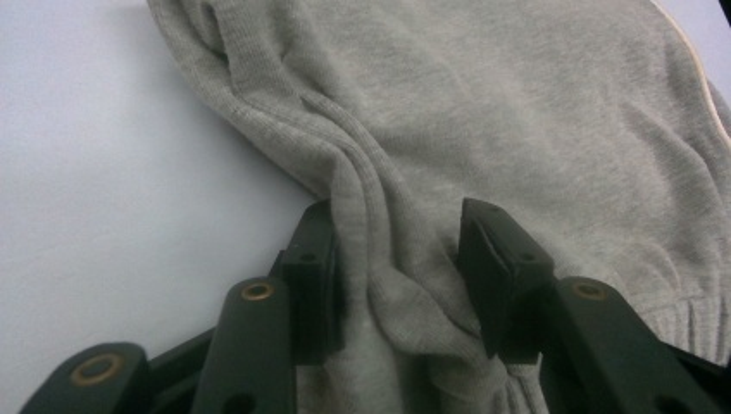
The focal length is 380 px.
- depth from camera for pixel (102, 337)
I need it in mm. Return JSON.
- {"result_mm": 79}
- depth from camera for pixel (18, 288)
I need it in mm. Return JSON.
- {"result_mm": 75}
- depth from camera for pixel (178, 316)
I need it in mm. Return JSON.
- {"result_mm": 87}
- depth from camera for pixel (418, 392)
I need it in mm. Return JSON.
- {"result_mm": 88}
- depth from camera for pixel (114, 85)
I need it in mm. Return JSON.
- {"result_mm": 92}
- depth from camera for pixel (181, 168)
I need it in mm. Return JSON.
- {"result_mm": 95}
